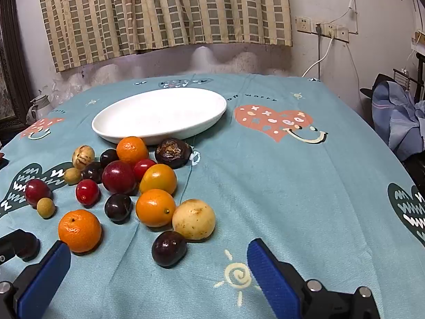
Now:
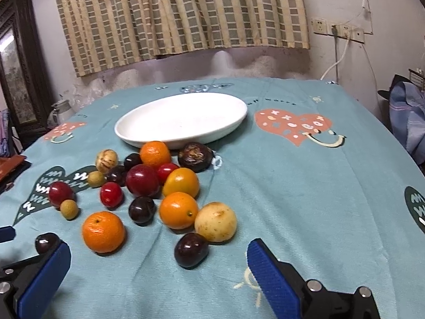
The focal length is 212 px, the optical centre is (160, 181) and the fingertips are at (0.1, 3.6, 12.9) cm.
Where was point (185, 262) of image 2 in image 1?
[163, 261]
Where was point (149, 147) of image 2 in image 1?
[126, 143]
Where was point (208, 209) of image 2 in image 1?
[185, 207]
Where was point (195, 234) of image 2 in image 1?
[172, 232]
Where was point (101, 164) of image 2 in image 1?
[78, 160]
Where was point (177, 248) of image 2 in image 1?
[155, 247]
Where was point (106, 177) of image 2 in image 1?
[83, 174]
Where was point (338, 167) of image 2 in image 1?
[319, 164]
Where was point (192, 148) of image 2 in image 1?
[170, 144]
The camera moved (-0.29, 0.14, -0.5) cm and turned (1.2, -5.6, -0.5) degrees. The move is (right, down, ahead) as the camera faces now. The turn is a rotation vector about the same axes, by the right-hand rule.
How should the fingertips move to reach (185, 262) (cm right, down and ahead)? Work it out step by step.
Match in image 1: (163, 261)
Lens distortion: small
Without the rotation = (163, 261) rotated by (-1.2, 5.6, 0.5) degrees = (183, 267)
Shift in y = 267 - 262 = 5 px, too small to triangulate
Depth by eye ≈ 16.6 cm
Right of the camera ≈ 2.1 cm
Down from the camera ≈ 6.7 cm
From the fingertips = (right, down, depth) - fingertips = (2.1, 6.7, 16.6) - (0.1, 3.6, 12.9) = (2.0, 3.1, 3.7) cm
Would closing now pinch that exact spot? no
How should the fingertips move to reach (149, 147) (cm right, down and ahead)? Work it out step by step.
Match in image 1: (126, 143)
Lens distortion: small
Without the rotation = (126, 143) rotated by (-1.2, 5.6, 0.5) degrees = (147, 148)
Shift in x = 147 - 149 = -2 px, too small to triangulate
Depth by eye ≈ 28.1 cm
Right of the camera = (x - centre x) * depth / focal length = (149 - 160) * 28.1 / 212 = -1.5 cm
Down from the camera = (y - centre y) * depth / focal length = (147 - 181) * 28.1 / 212 = -4.5 cm
From the fingertips = (right, down, depth) - fingertips = (-1.5, -4.5, 28.1) - (0.1, 3.6, 12.9) = (-1.6, -8.1, 15.2) cm
Would closing now pinch that exact spot? no
